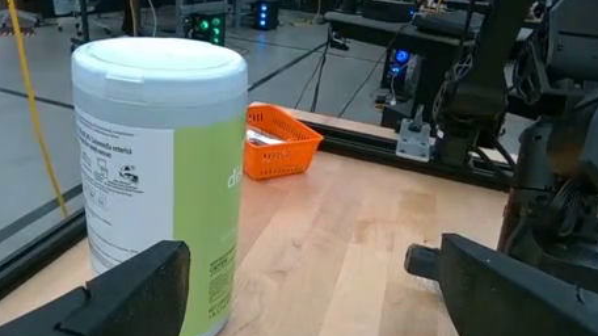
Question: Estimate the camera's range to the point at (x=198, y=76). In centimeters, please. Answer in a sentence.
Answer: The depth is 23.0 centimeters.

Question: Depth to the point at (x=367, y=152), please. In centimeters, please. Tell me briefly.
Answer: About 68.2 centimeters.

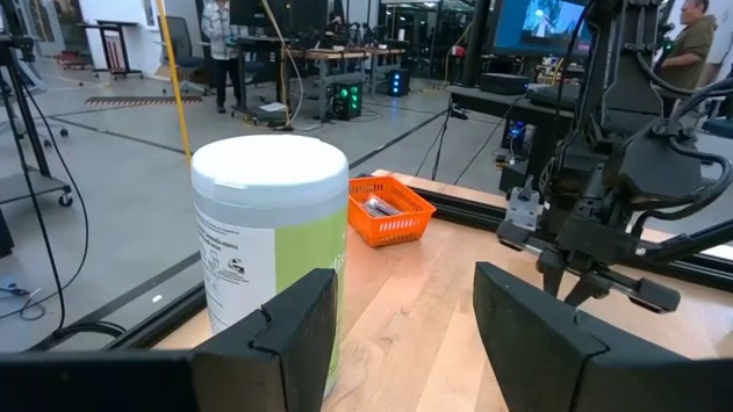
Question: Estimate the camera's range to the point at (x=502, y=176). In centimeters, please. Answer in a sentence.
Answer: The depth is 301.6 centimeters.

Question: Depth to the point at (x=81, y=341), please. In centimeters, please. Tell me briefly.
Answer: About 137.9 centimeters.

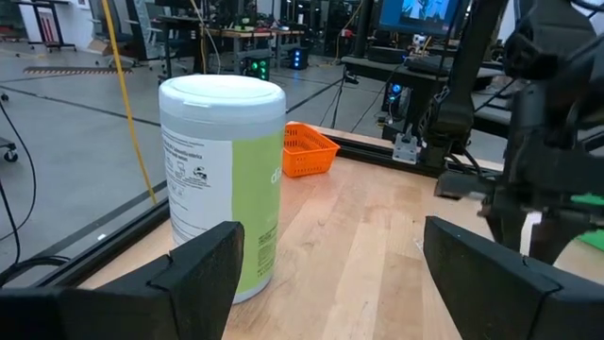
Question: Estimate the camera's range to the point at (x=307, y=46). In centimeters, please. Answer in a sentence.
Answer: The depth is 525.1 centimeters.

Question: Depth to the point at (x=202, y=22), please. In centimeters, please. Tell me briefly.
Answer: About 352.5 centimeters.

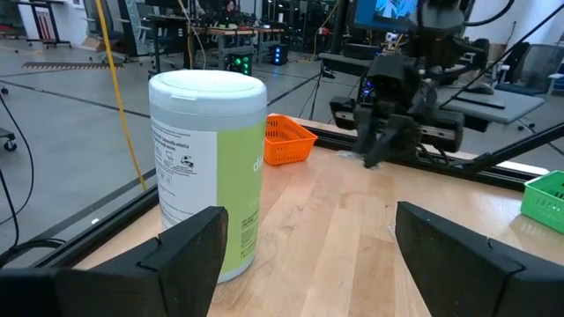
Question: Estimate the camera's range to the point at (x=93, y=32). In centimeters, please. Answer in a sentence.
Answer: The depth is 527.4 centimeters.

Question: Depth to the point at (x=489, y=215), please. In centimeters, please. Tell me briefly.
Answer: About 49.4 centimeters.

